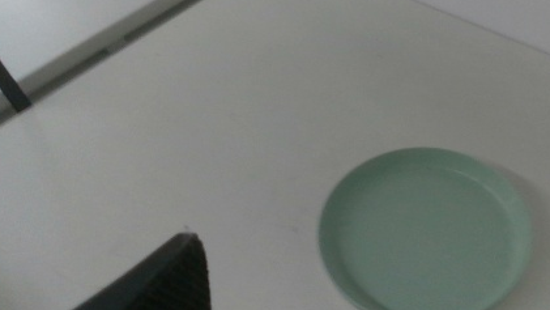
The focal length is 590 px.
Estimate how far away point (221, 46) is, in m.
0.762
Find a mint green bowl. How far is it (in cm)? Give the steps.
Location: (425, 225)
Edge pixels: (319, 237), (531, 237)
Span in pixels = 531 − 319 = 212 px
True span ≈ 18.7 cm
Distance = focal length × true span / span in pixels = 590 × 18.7 / 212 = 52.0 cm
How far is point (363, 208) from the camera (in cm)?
56.2
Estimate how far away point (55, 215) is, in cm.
59.2
